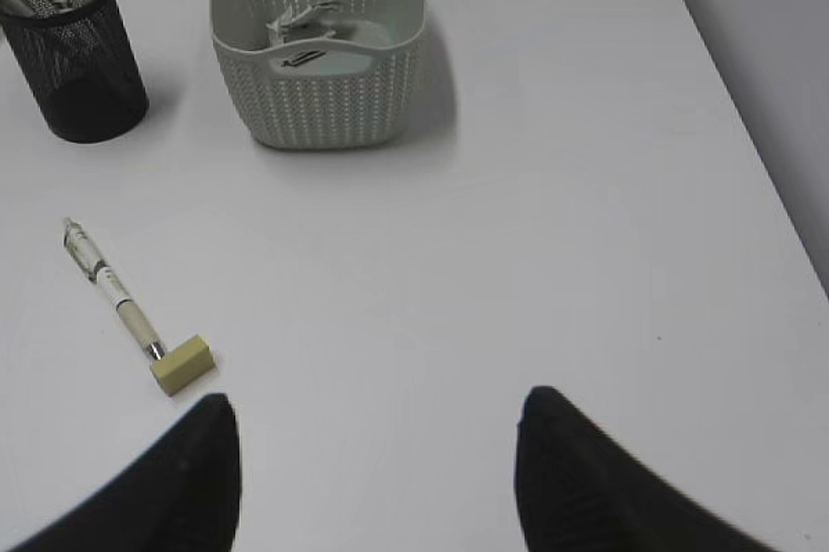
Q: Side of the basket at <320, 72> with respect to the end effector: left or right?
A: left
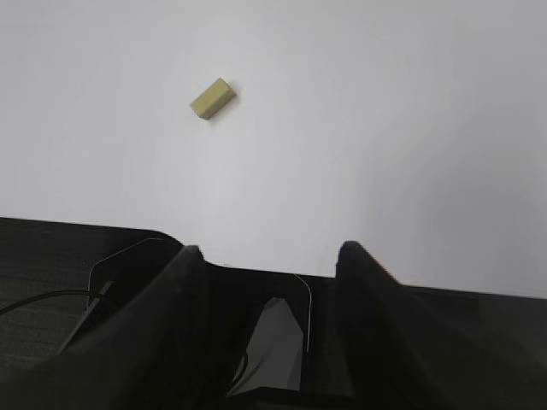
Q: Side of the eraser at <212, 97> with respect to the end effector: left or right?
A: left
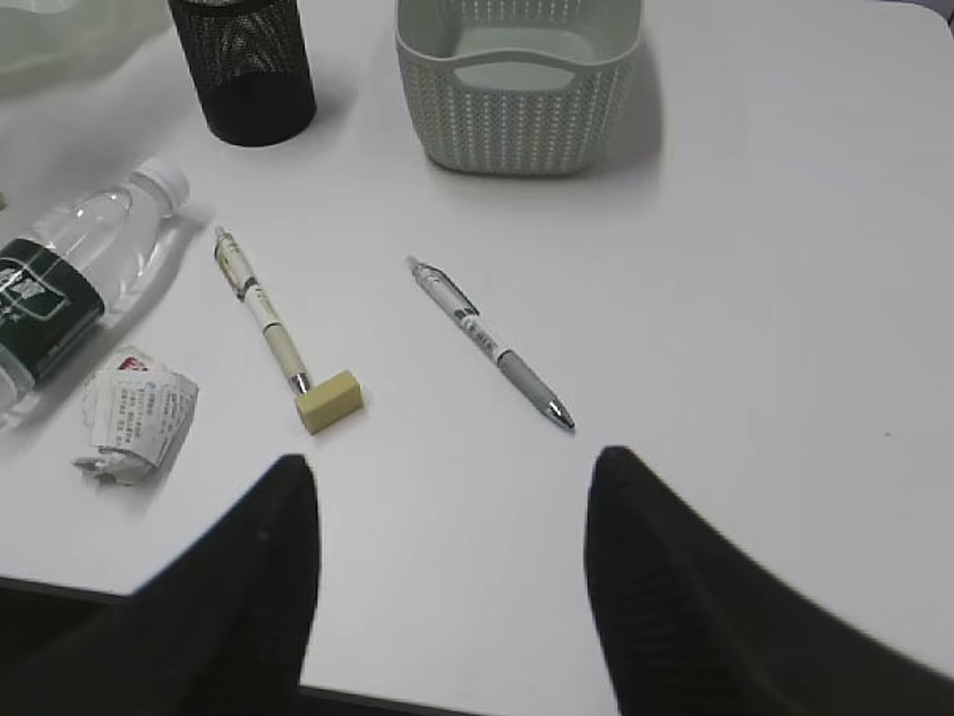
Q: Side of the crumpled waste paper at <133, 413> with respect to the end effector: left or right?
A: left
